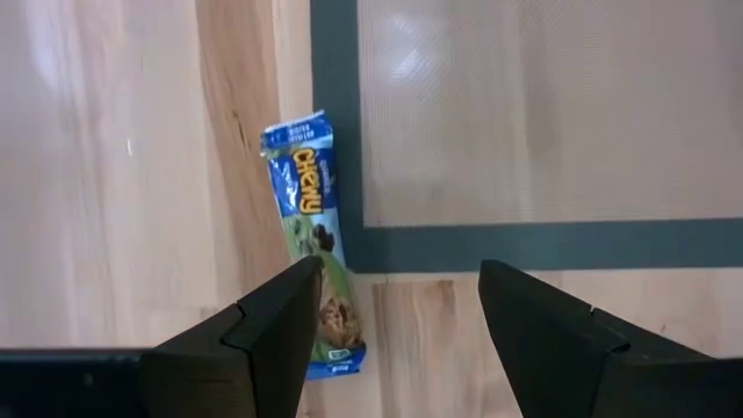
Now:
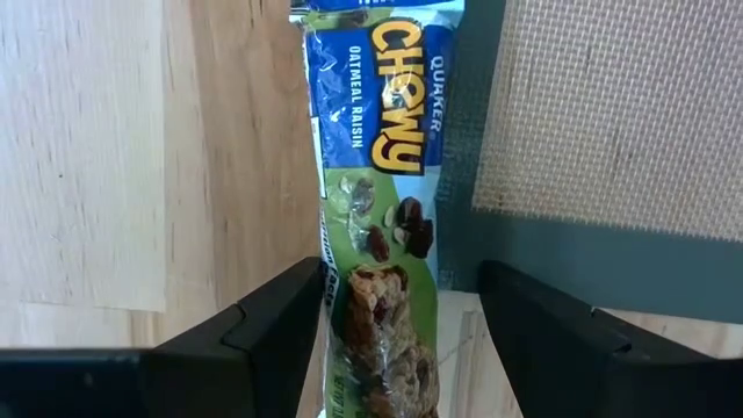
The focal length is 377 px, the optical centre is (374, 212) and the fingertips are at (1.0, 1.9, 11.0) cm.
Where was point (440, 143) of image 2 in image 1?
[334, 198]
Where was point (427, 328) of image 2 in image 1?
[342, 287]
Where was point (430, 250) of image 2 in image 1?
[334, 248]
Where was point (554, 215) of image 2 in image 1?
[407, 225]
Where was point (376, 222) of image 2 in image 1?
[305, 237]
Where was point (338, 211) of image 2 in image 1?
[288, 234]
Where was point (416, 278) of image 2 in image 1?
[329, 261]
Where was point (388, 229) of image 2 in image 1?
[311, 240]
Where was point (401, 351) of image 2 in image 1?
[326, 299]
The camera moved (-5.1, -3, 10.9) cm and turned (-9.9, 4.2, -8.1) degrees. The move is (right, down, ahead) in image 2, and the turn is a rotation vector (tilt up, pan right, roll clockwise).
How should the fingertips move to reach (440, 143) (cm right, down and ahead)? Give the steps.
Match in image 1: (334, 198)
Lens distortion: small
Without the rotation = (334, 198) rotated by (9.9, -4.2, 8.1) degrees = (312, 124)
Shift in x = 312 - 440 = -128 px
Pixels from centre = 312 - 374 = -62 px
Depth = (focal length * move right - pixels from centre * move ahead) / shift = (377 * (-5.1) - (-62) * 10.9) / (-128) = (-1922.7 - (-675.8)) / (-128) = -1246.9 / (-128) = 9.7 cm
Right of the camera = (x - centre x) * depth / focal length = (440 - 374) * 9.7 / 377 = 1.7 cm
Down from the camera = (y - centre y) * depth / focal length = (143 - 212) * 9.7 / 377 = -1.8 cm
Offset = (right, down, depth) - fingertips = (1.7, -1.8, 9.7) - (1.0, 1.9, 11.0) = (0.7, -3.7, -1.3) cm
Between the fingers? no
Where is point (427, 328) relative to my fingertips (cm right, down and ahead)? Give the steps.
Match in image 1: (342, 287)
Lens distortion: small
Without the rotation = (342, 287) rotated by (9.9, -4.2, 8.1) degrees = (309, 214)
Shift in x = 309 - 427 = -118 px
Pixels from centre = 309 - 374 = -65 px
Depth = (focal length * move right - pixels from centre * move ahead) / shift = (377 * (-5.1) - (-65) * 10.9) / (-118) = (-1922.7 - (-708.5)) / (-118) = -1214.2 / (-118) = 10.3 cm
Right of the camera = (x - centre x) * depth / focal length = (427 - 374) * 10.3 / 377 = 1.4 cm
Down from the camera = (y - centre y) * depth / focal length = (328 - 212) * 10.3 / 377 = 3.2 cm
Offset = (right, down, depth) - fingertips = (1.4, 3.2, 10.3) - (1.0, 1.9, 11.0) = (0.4, 1.3, -0.7) cm
Between the fingers? yes
